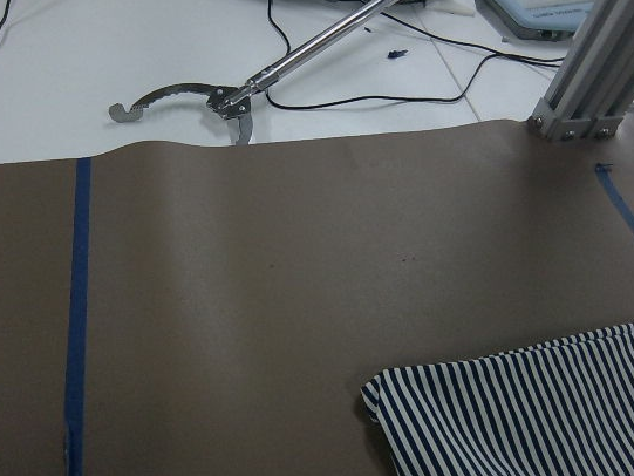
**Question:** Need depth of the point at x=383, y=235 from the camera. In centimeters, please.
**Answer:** 38.8 cm

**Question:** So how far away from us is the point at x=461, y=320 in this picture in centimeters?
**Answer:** 35.3 cm

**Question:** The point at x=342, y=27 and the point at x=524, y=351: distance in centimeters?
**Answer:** 45.7 cm

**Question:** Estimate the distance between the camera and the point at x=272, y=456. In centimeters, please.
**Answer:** 29.0 cm

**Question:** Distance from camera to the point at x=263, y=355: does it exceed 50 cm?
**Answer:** no

